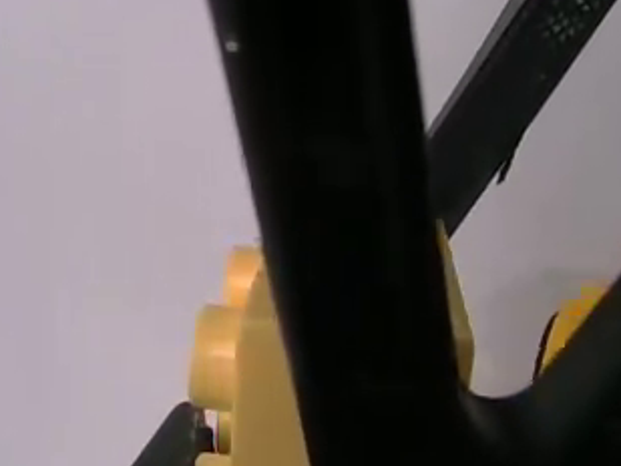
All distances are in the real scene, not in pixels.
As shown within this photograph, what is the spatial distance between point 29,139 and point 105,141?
5.2cm

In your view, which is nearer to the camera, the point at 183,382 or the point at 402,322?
the point at 402,322

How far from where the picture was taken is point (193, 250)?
33.4 cm

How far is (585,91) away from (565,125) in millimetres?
14

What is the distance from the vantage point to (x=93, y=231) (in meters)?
0.362

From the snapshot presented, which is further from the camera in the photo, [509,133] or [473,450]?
[509,133]

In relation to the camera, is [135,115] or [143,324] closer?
[143,324]

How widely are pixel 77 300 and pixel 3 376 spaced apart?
0.053m

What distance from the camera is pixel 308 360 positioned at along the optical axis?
51 mm

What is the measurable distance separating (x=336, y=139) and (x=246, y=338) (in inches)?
1.03

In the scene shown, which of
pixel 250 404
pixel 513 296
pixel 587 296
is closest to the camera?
pixel 250 404

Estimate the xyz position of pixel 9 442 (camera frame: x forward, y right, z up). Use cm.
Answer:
(35.6, -13.5, -9.4)

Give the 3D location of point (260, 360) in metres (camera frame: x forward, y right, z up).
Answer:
(0.064, -0.004, -0.010)

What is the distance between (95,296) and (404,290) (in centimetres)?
32.2

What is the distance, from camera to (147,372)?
13.05 inches

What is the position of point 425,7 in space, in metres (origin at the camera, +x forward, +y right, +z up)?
(0.310, 0.046, 0.091)

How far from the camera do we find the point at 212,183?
0.337 m

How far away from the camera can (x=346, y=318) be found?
0.160ft

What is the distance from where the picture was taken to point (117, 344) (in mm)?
341

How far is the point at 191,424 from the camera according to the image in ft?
0.281

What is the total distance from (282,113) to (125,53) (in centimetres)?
35.8

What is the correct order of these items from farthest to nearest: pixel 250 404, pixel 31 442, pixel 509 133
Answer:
pixel 31 442, pixel 509 133, pixel 250 404

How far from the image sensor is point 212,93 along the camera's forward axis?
348mm
